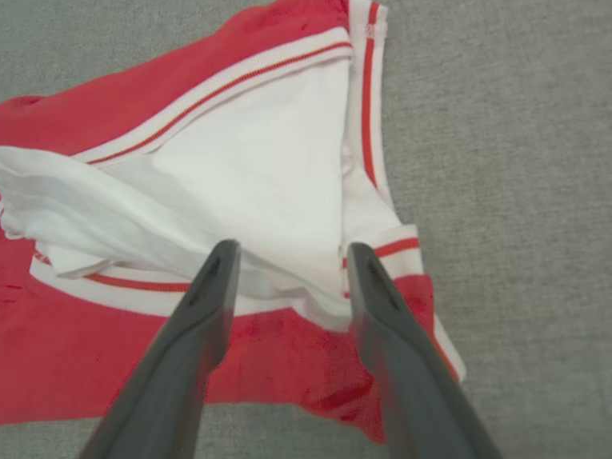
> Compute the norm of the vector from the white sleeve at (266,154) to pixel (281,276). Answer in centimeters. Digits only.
4.9
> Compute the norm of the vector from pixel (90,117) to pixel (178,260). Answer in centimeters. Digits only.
9.6
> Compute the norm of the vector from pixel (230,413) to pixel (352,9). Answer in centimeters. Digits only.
16.8
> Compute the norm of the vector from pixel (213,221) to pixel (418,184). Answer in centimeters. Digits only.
7.7
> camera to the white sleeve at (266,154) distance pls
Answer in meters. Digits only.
0.149
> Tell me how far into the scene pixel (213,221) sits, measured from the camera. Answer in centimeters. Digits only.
14.2
